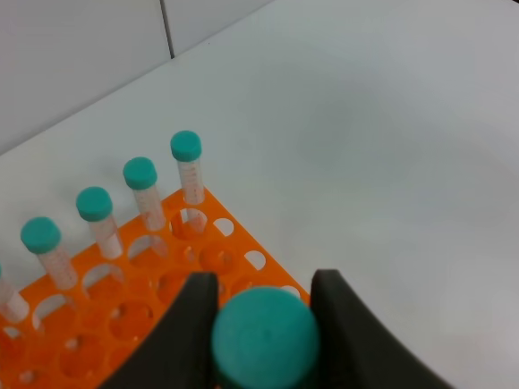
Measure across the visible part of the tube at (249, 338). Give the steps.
True size ≈ 2.0 cm
Edge pixels: (211, 338), (319, 338)
Apparent size = 319 - 211 = 108 px
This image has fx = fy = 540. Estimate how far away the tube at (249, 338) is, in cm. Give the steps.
Distance from the camera = focal length × true size / apparent size = 540 × 2.0 / 108 = 10.0 cm
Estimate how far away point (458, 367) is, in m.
0.395
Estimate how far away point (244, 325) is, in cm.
10.0
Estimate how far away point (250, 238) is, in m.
0.407
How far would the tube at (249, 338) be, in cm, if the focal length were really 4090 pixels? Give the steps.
Distance from the camera = focal length × true size / apparent size = 4090 × 2.0 / 108 = 75.7 cm
